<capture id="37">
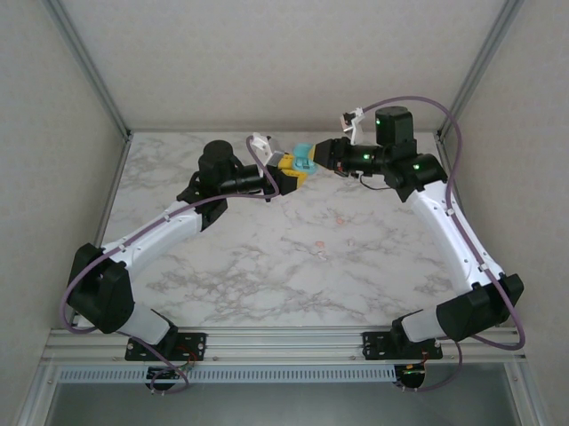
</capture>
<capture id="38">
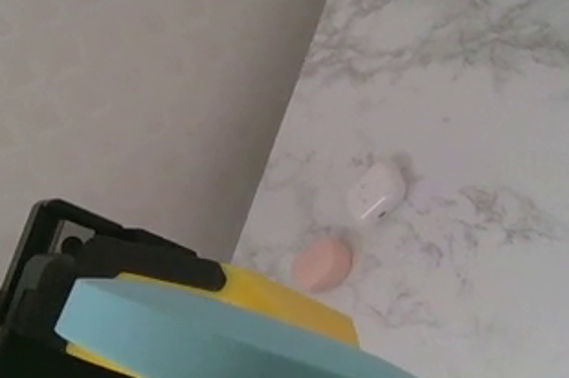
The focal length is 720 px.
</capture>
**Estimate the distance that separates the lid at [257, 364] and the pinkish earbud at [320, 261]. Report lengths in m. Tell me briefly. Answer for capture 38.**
Close to 0.564 metres.

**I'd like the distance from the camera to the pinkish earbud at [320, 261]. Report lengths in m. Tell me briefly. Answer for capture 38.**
Depth: 0.636 metres.

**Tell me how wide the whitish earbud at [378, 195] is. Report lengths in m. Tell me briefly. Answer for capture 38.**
Approximately 0.060 metres.

